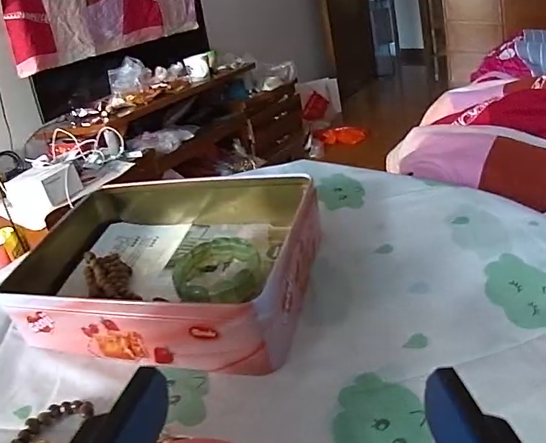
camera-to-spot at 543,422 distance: 15cm
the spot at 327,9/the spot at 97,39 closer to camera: The spot at 97,39
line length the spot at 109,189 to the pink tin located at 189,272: 13cm
